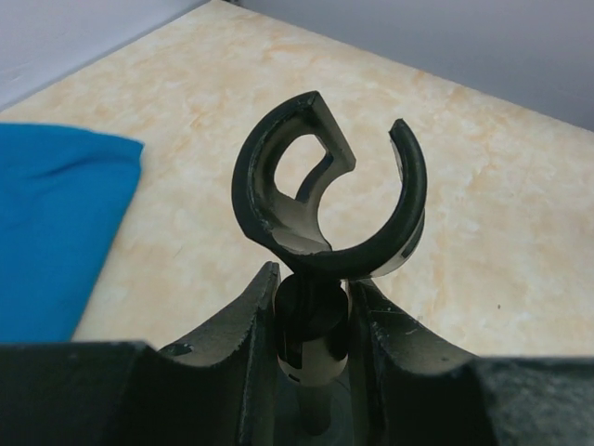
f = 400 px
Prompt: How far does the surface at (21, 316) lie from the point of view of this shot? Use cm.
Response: around 26.4 cm

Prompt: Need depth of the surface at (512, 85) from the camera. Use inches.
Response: around 19.4 in

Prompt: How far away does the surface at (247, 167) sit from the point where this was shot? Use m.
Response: around 0.116 m

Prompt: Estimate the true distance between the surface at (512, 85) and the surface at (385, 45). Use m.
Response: around 0.178 m

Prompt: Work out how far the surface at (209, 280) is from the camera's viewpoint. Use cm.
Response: around 30.7 cm

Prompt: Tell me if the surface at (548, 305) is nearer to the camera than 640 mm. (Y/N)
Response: Y

